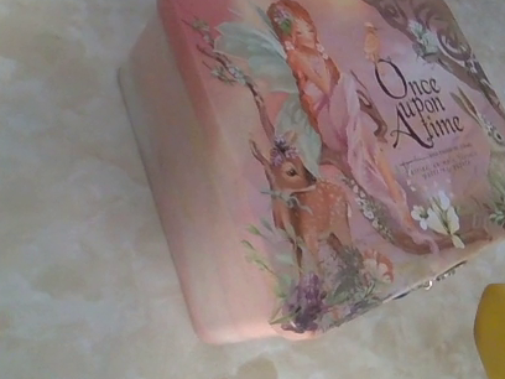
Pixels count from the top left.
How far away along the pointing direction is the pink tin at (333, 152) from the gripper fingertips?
0.143m
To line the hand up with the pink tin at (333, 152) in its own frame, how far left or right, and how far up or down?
right 0.049m and down 0.044m
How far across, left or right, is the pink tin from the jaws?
right 0.049m
